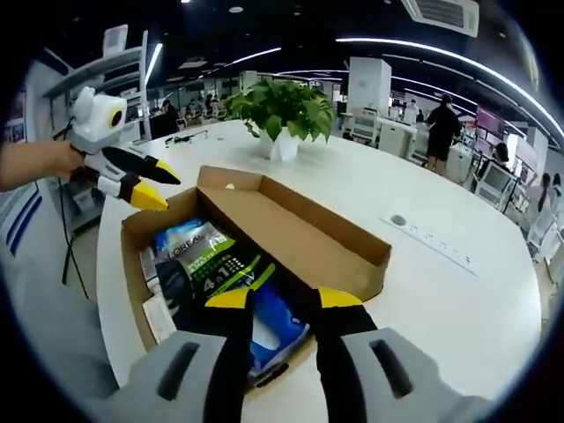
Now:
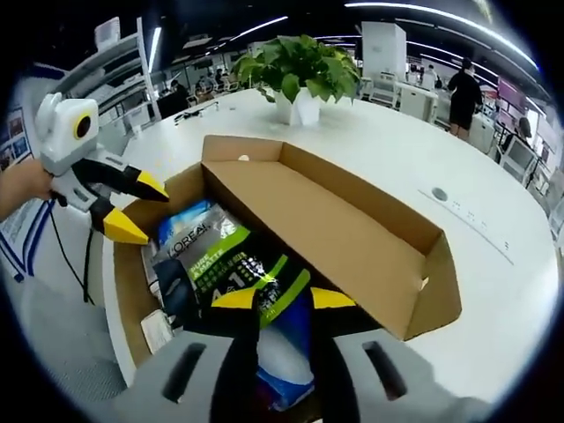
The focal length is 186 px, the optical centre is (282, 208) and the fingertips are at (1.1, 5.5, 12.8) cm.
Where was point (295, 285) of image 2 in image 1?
[264, 274]
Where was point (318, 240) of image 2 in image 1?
[283, 247]
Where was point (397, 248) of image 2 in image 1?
[349, 259]
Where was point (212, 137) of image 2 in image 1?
[207, 167]
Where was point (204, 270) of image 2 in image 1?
[198, 267]
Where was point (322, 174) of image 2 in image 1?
[292, 203]
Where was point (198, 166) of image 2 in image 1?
[193, 190]
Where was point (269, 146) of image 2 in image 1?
[251, 178]
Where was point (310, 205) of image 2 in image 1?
[280, 225]
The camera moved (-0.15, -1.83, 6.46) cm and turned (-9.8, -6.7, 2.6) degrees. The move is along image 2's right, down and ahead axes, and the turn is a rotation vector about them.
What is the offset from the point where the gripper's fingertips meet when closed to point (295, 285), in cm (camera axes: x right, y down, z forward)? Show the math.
In image 1: (264, 274)
Lens distortion: small
Corrected for the turn = (264, 274) rotated by (9.8, 6.7, -2.6) degrees = (288, 240)
Shift in y = 240 − 285 = -45 px
Pixels from centre = 240 − 208 = 32 px
Depth = (focal length × move down − pixels from centre × move ahead) / shift = (186 × (-1.83) − 32 × 6.46) / (-45) = (-340.38 − 206.72) / (-45) = -547.1 / (-45) = 12.2 cm
Right of the camera ≈ 0.9 cm
Down from the camera ≈ 5.4 cm
Offset = (right, down, depth) − fingertips = (0.9, 5.4, 12.2) − (1.1, 5.5, 12.8) = (-0.2, -0.1, -0.6) cm
Between the fingers? yes
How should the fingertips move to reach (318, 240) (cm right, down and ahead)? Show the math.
In image 1: (283, 247)
Lens distortion: small
Corrected for the turn = (283, 247) rotated by (9.8, 6.7, -2.6) degrees = (306, 214)
Shift in y = 214 − 240 = -26 px
Pixels from centre = 214 − 208 = 6 px
Depth = (focal length × move down − pixels from centre × move ahead) / shift = (186 × (-1.83) − 6 × 6.46) / (-26) = (-340.38 − 38.76) / (-26) = -379.14 / (-26) = 14.6 cm
Right of the camera = (x − centre x) × depth / focal length = (318 − 282) × 14.6 / 186 = 2.8 cm
Down from the camera = (y − centre y) × depth / focal length = (240 − 208) × 14.6 / 186 = 2.5 cm
Offset = (right, down, depth) − fingertips = (2.8, 2.5, 14.6) − (1.1, 5.5, 12.8) = (1.7, -3.0, 1.8) cm
Between the fingers? no
